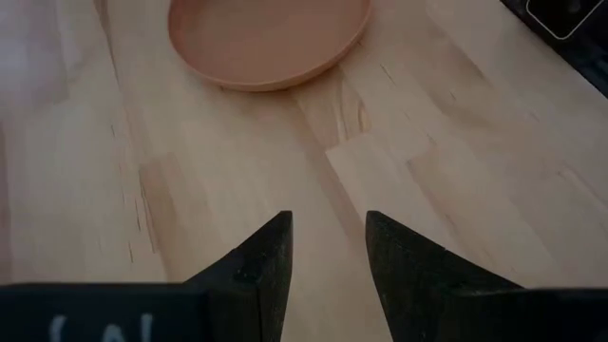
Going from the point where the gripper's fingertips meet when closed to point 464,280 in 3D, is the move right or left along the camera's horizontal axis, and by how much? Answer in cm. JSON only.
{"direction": "right", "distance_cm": 2.1}

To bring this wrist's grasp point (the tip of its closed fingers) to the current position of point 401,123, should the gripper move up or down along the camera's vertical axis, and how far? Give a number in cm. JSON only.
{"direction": "up", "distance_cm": 5.8}

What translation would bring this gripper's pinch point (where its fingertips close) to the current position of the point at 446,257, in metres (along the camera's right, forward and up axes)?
(0.022, -0.039, 0.000)

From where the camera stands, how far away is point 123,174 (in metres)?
0.248

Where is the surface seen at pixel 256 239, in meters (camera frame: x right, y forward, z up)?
(-0.013, 0.081, -0.017)

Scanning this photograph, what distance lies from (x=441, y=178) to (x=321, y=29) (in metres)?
0.169

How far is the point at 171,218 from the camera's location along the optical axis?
0.228m

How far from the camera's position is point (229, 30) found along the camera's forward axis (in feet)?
0.961

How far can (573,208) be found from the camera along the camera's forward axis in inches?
7.73

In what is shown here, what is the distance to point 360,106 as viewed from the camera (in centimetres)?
24.5

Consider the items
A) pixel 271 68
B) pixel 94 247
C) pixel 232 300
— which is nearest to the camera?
pixel 232 300

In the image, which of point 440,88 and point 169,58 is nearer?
point 440,88

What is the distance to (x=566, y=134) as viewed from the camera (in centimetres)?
21.5

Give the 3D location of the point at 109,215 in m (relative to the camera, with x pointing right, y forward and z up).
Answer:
(-0.151, 0.235, -0.031)

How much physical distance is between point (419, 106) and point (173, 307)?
239 mm

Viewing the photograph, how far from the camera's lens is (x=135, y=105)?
274mm

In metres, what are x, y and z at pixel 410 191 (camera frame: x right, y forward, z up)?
(0.073, 0.213, -0.012)

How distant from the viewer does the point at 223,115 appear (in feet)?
0.849

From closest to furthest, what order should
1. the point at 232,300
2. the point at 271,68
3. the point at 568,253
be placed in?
the point at 232,300, the point at 568,253, the point at 271,68

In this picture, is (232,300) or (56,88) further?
(56,88)

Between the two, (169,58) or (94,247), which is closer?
(94,247)

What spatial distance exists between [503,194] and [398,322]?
0.552ft

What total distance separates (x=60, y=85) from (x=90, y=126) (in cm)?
7.0

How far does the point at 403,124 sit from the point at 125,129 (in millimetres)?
233

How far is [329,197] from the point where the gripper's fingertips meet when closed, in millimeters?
110

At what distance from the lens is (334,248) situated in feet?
0.672

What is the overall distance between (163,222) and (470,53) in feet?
0.911
